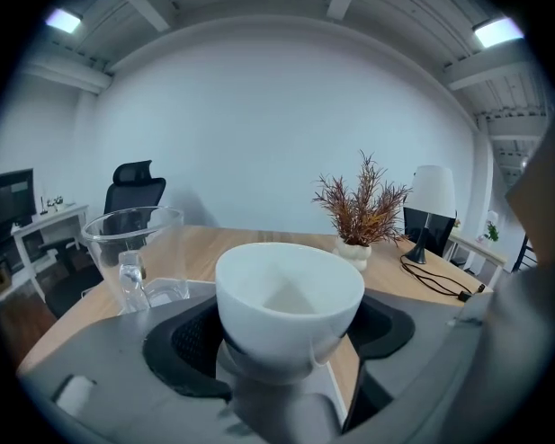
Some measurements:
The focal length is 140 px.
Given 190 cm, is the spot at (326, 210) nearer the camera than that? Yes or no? Yes.
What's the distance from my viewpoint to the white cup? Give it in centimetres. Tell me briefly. Somewhere near 10.5 cm.
